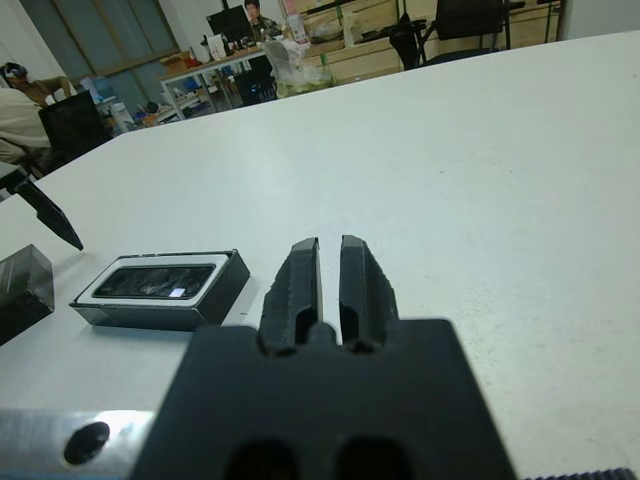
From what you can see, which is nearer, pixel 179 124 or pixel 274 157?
pixel 274 157

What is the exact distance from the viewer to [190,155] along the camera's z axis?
1.564ft

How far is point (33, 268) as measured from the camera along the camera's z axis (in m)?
0.25

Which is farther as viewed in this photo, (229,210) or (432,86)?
(432,86)

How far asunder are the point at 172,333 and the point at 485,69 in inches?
20.62

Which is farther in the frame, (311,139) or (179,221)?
(311,139)

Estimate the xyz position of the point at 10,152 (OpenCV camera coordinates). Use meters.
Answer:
(-1.868, -0.608, 1.660)

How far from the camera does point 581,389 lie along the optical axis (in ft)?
0.35

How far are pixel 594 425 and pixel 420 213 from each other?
14.6 cm

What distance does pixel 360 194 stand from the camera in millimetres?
251

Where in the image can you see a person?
[19,99]

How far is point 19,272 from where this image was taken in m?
0.24

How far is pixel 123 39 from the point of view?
358.7cm

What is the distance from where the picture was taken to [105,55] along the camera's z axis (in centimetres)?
343.4

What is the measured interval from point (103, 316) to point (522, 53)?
628mm

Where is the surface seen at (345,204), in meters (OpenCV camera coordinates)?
(0.013, -0.043, 0.244)

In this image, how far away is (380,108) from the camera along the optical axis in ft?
1.37

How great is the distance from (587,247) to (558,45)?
0.49 metres
